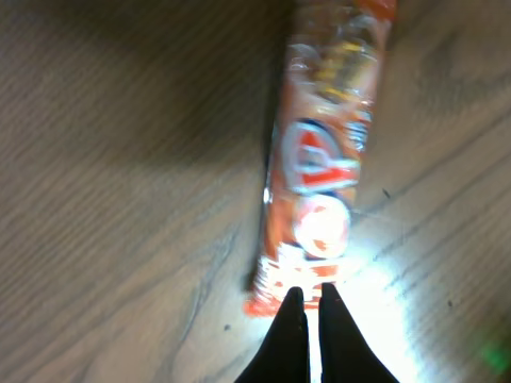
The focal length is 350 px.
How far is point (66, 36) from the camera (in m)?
0.175
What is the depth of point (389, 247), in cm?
19.9
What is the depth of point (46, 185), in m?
0.182
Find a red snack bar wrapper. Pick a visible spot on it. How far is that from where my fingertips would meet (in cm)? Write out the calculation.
Where the fingertips would meet: at (304, 316), depth ≈ 9.5 cm
Red snack bar wrapper: at (335, 49), depth ≈ 16.0 cm
Ahead = object depth - fingertip depth = 16.0 - 9.5 = 6.5 cm
Right of the fingertips ≈ 1.4 cm
Down from the fingertips ≈ -10.0 cm
Distance = sqrt(ahead^2 + right^2 + down^2) = sqrt(6.5^2 + 1.4^2 + (-10.0)^2) = 12.0 cm
